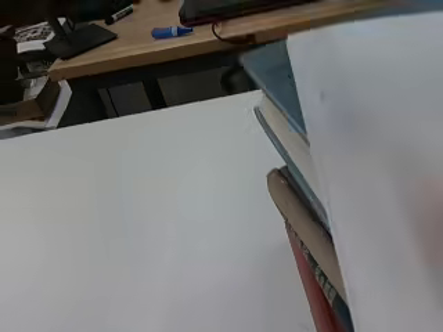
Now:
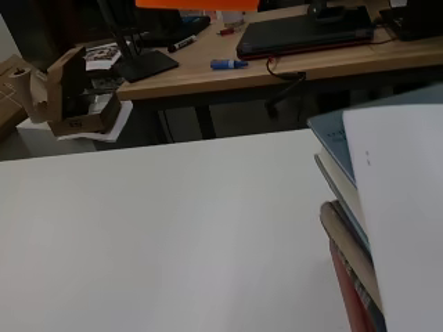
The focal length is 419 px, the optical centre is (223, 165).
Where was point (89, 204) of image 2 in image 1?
[0, 199]
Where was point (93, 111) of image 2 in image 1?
[29, 96]
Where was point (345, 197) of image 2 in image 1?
[294, 159]
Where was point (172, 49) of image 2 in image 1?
[109, 21]
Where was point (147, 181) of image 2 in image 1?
[70, 166]
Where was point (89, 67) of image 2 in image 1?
[21, 48]
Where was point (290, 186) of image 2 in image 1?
[237, 156]
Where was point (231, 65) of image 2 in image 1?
[175, 33]
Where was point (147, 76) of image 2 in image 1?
[82, 52]
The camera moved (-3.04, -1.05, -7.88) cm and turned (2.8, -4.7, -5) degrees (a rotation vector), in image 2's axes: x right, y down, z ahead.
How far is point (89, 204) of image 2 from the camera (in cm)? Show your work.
In image 1: (0, 199)
Lens distortion: small
With the camera's turn undone = (0, 199) rotated by (-2.8, 4.7, 5) degrees = (39, 200)
Parallax in x = 39 − 89 = -50 px
Pixels from centre = 39 − 223 = -184 px
Depth = (focal length × move right − pixels from centre × move ahead) ÷ parallax = (419 × (-3.04) − (-184) × (-7.88)) ÷ (-50) = (-1273.76 − 1449.92) ÷ (-50) = -2723.68 ÷ (-50) = 54.5 cm
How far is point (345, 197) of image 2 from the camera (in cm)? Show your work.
In image 1: (294, 159)
Lens distortion: small
With the camera's turn undone = (294, 159) rotated by (-2.8, 4.7, 5) degrees = (329, 187)
Parallax in x = 329 − 345 = -16 px
Pixels from centre = 329 − 223 = 106 px
Depth = (focal length × move right − pixels from centre × move ahead) ÷ parallax = (419 × (-3.04) − 106 × (-7.88)) ÷ (-16) = (-1273.76 − (-835.28)) ÷ (-16) = -438.48 ÷ (-16) = 27.4 cm
